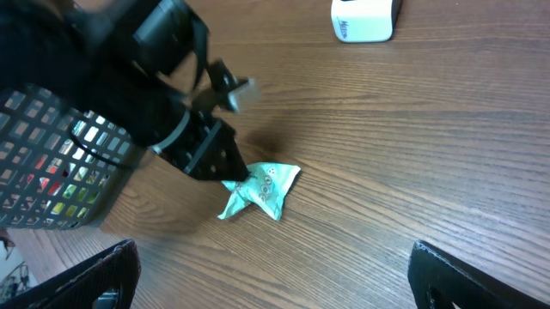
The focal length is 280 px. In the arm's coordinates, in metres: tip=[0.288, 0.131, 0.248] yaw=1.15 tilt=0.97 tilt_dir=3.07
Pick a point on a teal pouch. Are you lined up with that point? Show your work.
Teal pouch: pixel (264, 188)
Where the gripper would land if lowered vertically: (377, 279)
Gap right in the image ≈ -0.134 m
Gap up in the image ≈ 0.119 m
Image right, in the arm's axes = (cos(yaw), sin(yaw)) = (cos(1.15), sin(1.15)) = (0.408, 0.913)
Image up, in the arm's axes = (-sin(yaw), cos(yaw)) = (-0.913, 0.408)
Move = gap right · image right + gap up · image up = -0.134 · (0.408, 0.913) + 0.119 · (-0.913, 0.408) = (-0.163, -0.074) m
New position = tip + move = (0.288, 0.131) + (-0.163, -0.074) = (0.125, 0.057) m
Length of the move = √((-0.163)² + (-0.074)²) = 0.179 m
Lined up (within 0.02 m)? 0.179 ≥ 0.02, so no
